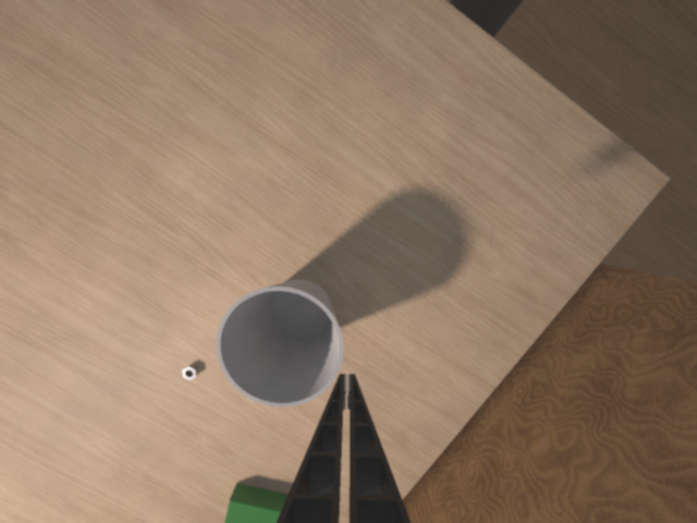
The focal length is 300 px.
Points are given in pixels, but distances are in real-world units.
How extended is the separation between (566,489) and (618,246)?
1056 millimetres

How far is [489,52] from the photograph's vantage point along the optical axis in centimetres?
25.6

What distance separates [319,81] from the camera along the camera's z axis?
261 mm

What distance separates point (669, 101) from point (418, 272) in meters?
1.404

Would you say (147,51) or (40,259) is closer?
(147,51)

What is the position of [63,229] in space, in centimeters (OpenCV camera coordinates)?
(-27.2, -3.1, 28.3)

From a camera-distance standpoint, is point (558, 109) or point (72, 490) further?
point (72, 490)

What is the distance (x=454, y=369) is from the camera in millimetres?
301

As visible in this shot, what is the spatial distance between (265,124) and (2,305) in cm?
31.9

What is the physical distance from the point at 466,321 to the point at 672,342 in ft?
1.164

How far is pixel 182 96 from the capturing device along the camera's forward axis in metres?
0.264

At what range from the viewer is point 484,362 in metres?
0.300

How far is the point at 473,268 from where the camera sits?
0.936 ft

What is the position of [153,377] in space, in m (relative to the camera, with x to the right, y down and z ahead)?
(-0.202, 0.120, 0.305)

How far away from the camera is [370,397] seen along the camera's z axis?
0.307 meters

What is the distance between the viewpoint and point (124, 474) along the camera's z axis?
0.323 meters

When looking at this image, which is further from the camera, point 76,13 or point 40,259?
point 40,259
